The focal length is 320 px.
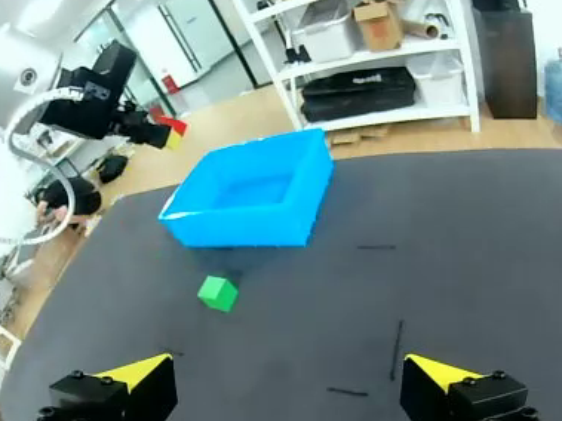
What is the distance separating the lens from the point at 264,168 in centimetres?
52.1

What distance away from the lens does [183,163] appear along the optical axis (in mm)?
2793

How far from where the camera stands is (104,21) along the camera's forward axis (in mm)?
3457

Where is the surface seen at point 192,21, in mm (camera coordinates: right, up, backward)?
(-1159, 2475, -3417)

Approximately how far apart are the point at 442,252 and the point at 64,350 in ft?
2.07

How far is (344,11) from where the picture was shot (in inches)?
57.15

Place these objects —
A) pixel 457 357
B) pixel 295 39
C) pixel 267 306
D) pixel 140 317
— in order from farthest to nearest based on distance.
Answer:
pixel 295 39
pixel 140 317
pixel 267 306
pixel 457 357

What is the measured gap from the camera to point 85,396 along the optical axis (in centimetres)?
6.0

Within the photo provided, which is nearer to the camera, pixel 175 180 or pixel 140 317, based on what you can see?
pixel 140 317

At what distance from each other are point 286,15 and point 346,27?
0.68 meters

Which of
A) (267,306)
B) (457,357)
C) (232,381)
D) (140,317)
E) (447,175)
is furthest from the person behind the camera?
(140,317)

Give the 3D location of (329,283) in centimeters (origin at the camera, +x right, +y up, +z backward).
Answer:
(5.3, -7.9, -33.0)

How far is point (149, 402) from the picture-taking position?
8.2 centimetres

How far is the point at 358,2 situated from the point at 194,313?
185.9cm

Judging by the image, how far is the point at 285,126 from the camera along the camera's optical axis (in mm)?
2456

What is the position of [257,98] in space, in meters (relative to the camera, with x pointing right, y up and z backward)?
(-0.271, 1.253, -3.345)

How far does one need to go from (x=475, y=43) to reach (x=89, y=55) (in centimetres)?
492.3

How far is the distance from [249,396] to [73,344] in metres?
0.39

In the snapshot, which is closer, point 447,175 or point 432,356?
point 432,356

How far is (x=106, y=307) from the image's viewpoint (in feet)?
1.56

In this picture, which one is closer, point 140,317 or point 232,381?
point 232,381

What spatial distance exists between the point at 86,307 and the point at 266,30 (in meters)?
3.42

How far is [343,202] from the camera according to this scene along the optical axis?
0.42 m
